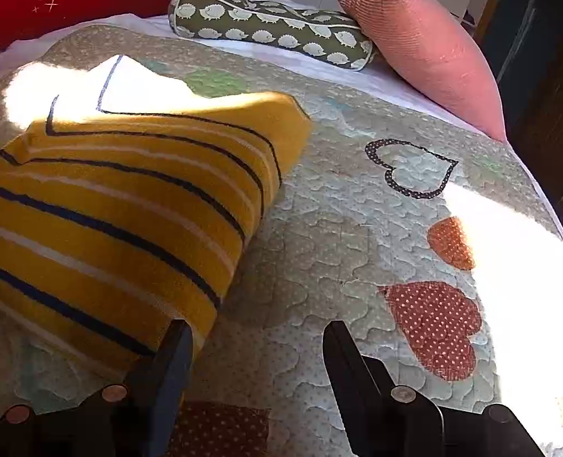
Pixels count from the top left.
Distance (pixel [301, 87], pixel [38, 285]) (inches): 17
depth excess of pixel [401, 35] over pixel [38, 285] (inches): 13
pixel [128, 153] z-depth (inches): 7
distance pixel [182, 294] to pixel [128, 153] (inches): 4
